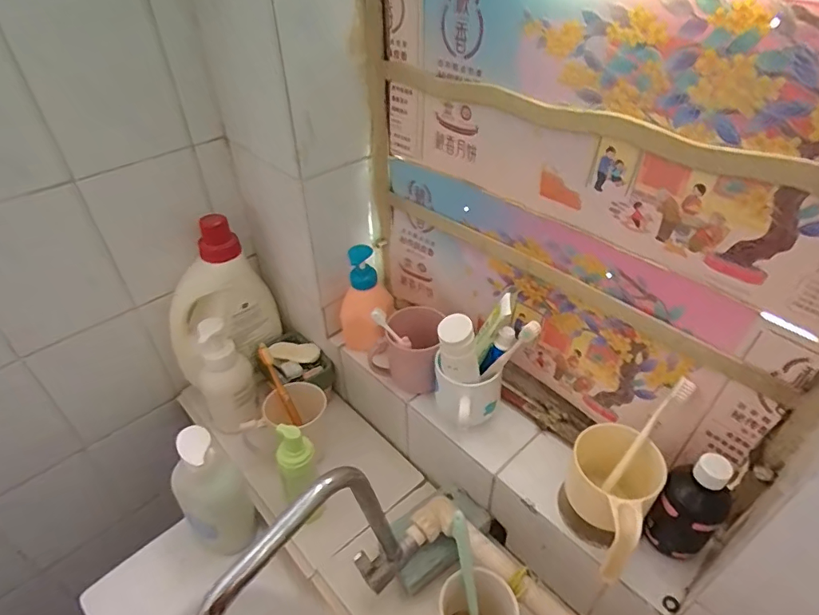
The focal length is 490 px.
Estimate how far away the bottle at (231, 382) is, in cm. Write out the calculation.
Endpoints: (199, 323), (246, 423)
Actual size ≈ 16.5 cm
Size in the image = sqrt((246 - 199)^2 + (423 - 323)^2) = 110 px
Distance = focal length * actual size / size in the image = 490 * 16.5 / 110 = 73.5 cm
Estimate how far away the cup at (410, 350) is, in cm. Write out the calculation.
Endpoints: (414, 306), (413, 395)
Actual size ≈ 12.1 cm
Size in the image = sqrt((414 - 413)^2 + (395 - 306)^2) = 89 px
Distance = focal length * actual size / size in the image = 490 * 12.1 / 89 = 66.6 cm
